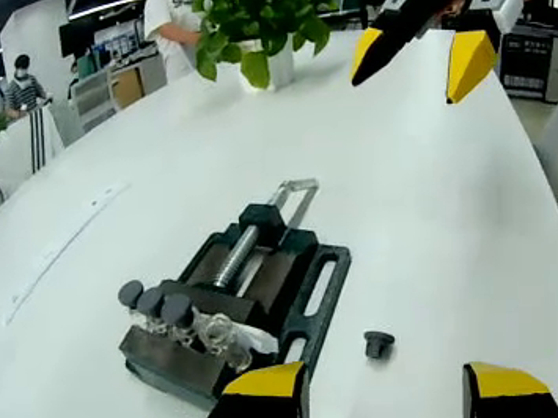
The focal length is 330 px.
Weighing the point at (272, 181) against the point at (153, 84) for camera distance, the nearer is the point at (272, 181).
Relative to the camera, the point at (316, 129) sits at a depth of 48.8 centimeters.
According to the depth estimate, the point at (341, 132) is 45.9 centimeters from the camera.
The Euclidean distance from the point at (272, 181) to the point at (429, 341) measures 25.6 centimeters.
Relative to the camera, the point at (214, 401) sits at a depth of 14.9 centimeters.
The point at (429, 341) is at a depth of 17.5 centimeters.
